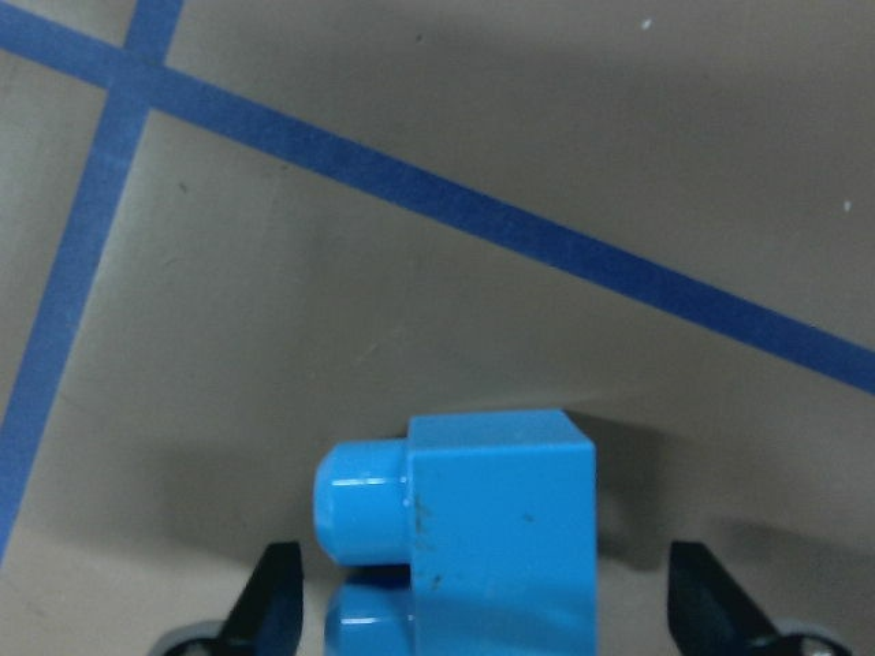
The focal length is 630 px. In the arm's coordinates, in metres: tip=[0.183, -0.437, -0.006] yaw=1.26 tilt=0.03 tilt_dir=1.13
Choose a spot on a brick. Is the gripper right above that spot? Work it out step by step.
Brick: pixel (479, 533)
Where the gripper would land: (490, 557)
Error right in the image: about -0.007 m
Error up in the image: about 0.024 m
Image right, in the arm's axes = (cos(yaw), sin(yaw)) = (cos(1.26), sin(1.26)) = (0.306, 0.952)
Image up, in the arm's axes = (-sin(yaw), cos(yaw)) = (-0.952, 0.306)
Move = error right * image right + error up * image up = -0.007 * (0.306, 0.952) + 0.024 * (-0.952, 0.306) = (-0.025, 0.001) m
Target = tip + move = (0.183, -0.437) + (-0.025, 0.001) = (0.158, -0.436) m
Length of the move = sqrt((-0.025)^2 + 0.001^2) = 0.025 m
Lined up (within 0.02 m)? 0.025 >= 0.02, so no
